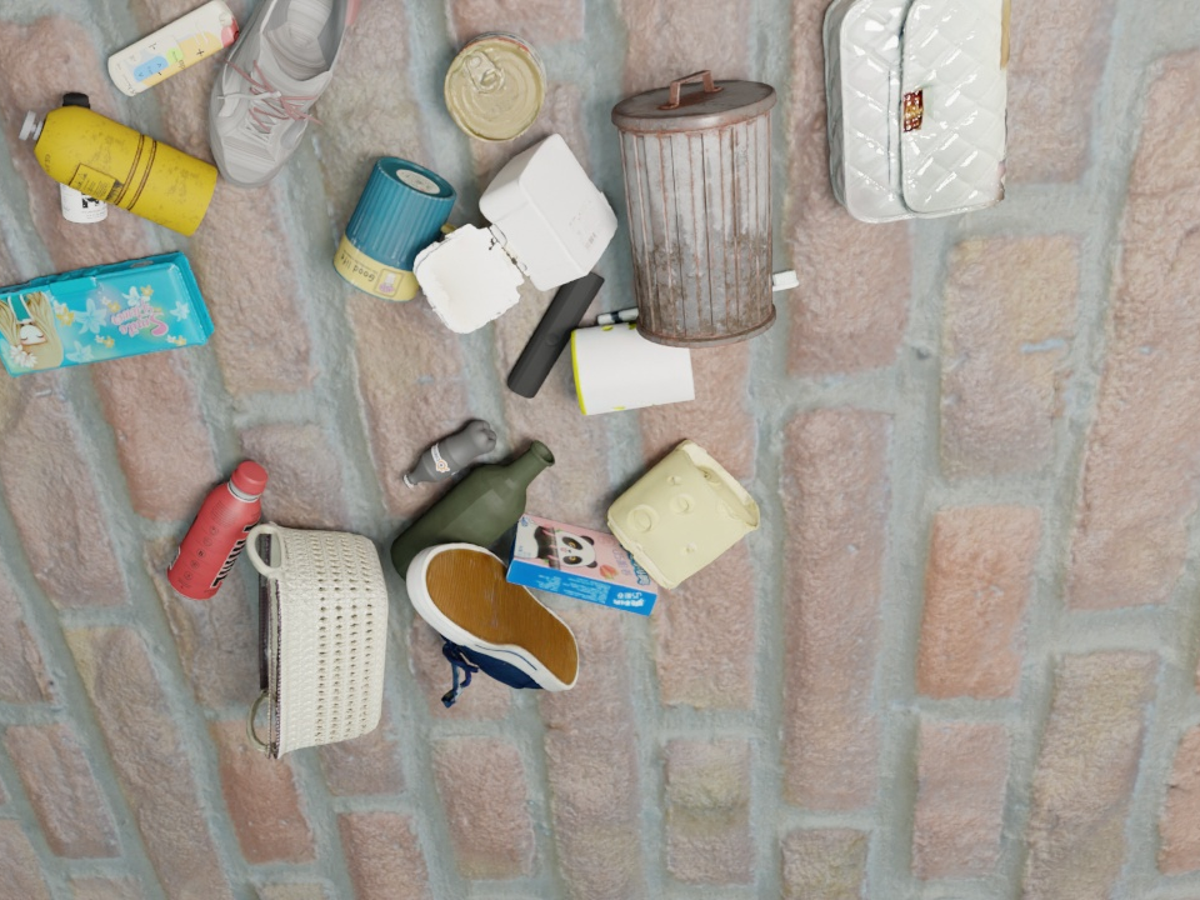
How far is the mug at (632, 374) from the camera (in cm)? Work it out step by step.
Edges: (572, 367), (692, 367)
Physical span parallel to the image plane ≈ 11.3 cm
Apparent span = 692 - 572 = 120 px
Focal length ≈ 1150 px
Distance from the camera = focal length × physical span / apparent span = 1150 × 11.3 / 120 = 108.3 cm
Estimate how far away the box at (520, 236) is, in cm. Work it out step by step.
Edges: (430, 306), (596, 186)
Physical span parallel to the image plane ≈ 17.8 cm
Apparent span = √((596 - 430)² + (306 - 186)²) = 205 px
Distance from the camera = focal length × physical span / apparent span = 1150 × 17.8 / 205 = 99.9 cm
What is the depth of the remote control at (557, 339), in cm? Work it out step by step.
Edges: (594, 271), (520, 396)
Physical span parallel to the image plane ≈ 14.0 cm
Apparent span = √((594 - 520)² + (396 - 271)²) = 145 px
Distance from the camera = focal length × physical span / apparent span = 1150 × 14.0 / 145 = 111.0 cm
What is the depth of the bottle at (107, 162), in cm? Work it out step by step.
Edges: (24, 121), (208, 207)
Physical span parallel to the image plane ≈ 18.1 cm
Apparent span = √((208 - 24)² + (207 - 121)²) = 203 px
Distance from the camera = focal length × physical span / apparent span = 1150 × 18.1 / 203 = 102.5 cm
